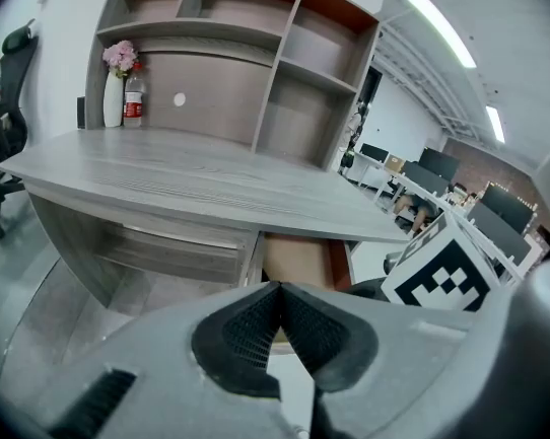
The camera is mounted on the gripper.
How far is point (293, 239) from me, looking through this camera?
0.337 meters.

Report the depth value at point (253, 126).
0.483 meters.

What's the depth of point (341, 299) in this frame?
0.075 meters.

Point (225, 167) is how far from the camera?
0.276 meters.

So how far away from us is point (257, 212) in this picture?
0.190 meters.

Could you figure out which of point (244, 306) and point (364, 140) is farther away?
Point (364, 140).

